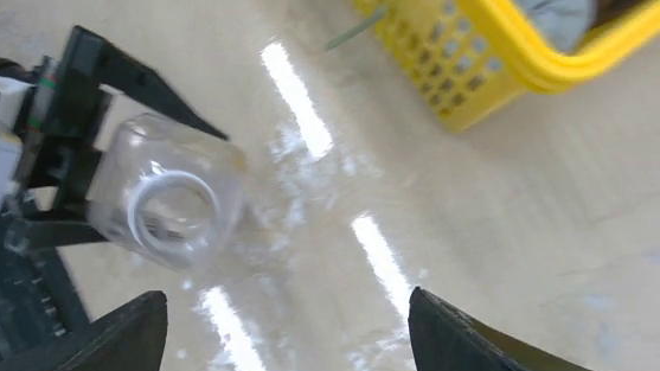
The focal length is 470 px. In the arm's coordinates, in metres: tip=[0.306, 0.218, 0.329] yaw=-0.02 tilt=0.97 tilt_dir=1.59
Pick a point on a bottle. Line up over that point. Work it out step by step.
Bottle: pixel (166, 198)
Going straight down, the gripper lands at: (308, 290)
Gap right in the picture ≈ -0.060 m
Gap up in the picture ≈ 0.045 m
Picture right, in the arm's axes = (cos(yaw), sin(yaw)) = (cos(-0.02), sin(-0.02)) = (1.000, -0.020)
Picture up, in the arm's axes = (-sin(yaw), cos(yaw)) = (0.020, 1.000)
Move = gap right * picture right + gap up * picture up = -0.060 * (1.000, -0.020) + 0.045 * (0.020, 1.000) = (-0.059, 0.046) m
Target = tip + move = (0.306, 0.218) + (-0.059, 0.046) = (0.247, 0.264) m
Distance to move = sqrt((-0.059)^2 + 0.046^2) = 0.075 m
Lined up before moving (within 0.02 m)? 0.075 >= 0.02, so no
